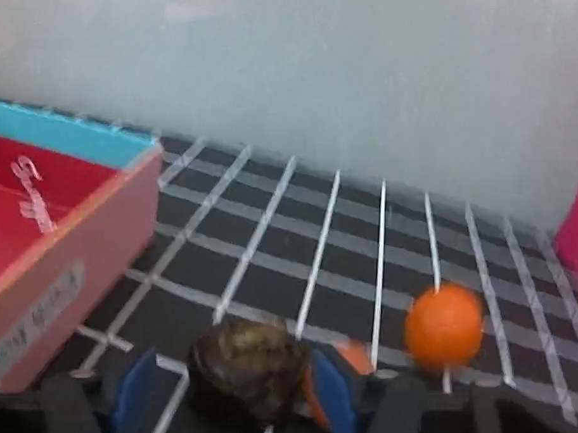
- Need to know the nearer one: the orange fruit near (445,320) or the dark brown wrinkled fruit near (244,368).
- The dark brown wrinkled fruit sits closer.
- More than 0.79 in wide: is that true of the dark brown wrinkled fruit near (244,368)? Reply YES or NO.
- YES
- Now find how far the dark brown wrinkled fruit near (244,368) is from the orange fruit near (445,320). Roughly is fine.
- I get 4 in.
